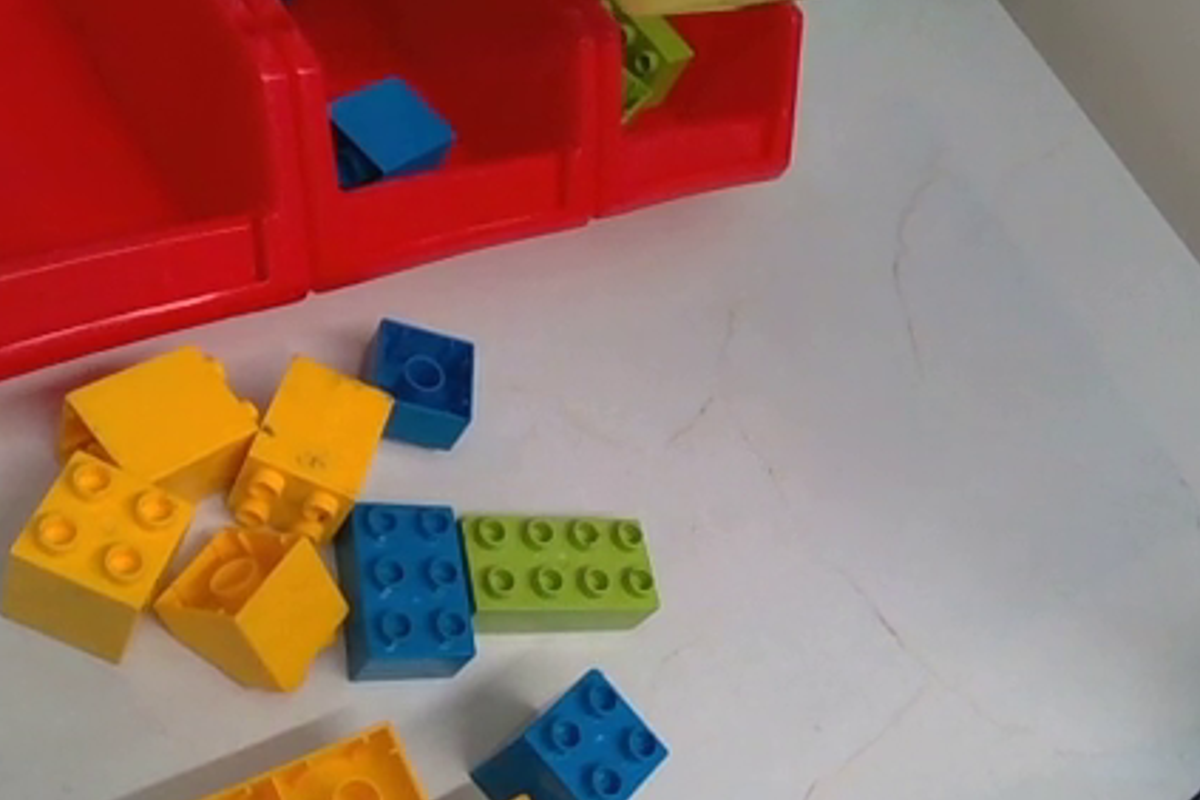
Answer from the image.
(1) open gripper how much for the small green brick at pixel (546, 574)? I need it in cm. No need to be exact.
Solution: About 4cm
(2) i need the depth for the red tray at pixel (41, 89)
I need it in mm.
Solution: About 361mm
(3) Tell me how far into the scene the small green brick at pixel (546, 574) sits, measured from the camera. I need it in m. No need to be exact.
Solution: About 0.34m
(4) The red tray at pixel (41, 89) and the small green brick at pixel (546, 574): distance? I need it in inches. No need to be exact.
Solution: About 9in
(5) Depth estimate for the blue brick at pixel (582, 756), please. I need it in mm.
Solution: About 294mm
